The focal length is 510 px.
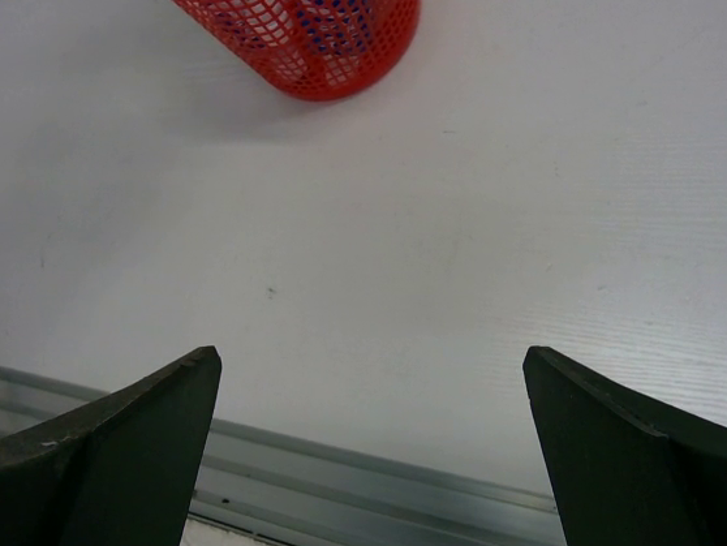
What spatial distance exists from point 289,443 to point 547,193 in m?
0.283

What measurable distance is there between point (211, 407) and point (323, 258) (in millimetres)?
303

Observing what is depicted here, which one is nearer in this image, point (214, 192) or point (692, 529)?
point (692, 529)

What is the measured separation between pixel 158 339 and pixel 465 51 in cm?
38.5

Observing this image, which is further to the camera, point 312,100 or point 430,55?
point 312,100

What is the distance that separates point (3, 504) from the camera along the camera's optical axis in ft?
0.215

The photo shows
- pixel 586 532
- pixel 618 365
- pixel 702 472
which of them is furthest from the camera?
pixel 618 365

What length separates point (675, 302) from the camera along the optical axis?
34.0 cm

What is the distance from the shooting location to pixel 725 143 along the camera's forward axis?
0.355 meters

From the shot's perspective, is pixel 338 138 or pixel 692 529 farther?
pixel 338 138

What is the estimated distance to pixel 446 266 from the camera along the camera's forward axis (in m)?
0.404

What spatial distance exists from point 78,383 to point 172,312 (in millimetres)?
124

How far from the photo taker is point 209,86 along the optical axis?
550mm

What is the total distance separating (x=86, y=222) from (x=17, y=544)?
56.2 centimetres

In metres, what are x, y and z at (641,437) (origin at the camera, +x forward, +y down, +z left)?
(0.082, 0.027, -0.046)

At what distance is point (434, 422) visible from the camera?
375mm

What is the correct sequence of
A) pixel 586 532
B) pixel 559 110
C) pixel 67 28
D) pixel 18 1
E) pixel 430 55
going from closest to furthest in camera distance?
pixel 586 532 → pixel 559 110 → pixel 430 55 → pixel 67 28 → pixel 18 1

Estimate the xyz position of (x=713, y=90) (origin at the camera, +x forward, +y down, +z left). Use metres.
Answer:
(0.367, -0.134, -0.257)

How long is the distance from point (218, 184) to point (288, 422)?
0.243 metres

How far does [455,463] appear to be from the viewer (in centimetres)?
36.3

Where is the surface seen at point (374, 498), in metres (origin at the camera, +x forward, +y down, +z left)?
(0.377, 0.167, -0.008)

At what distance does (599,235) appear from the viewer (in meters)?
0.368

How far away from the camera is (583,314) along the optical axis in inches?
14.12
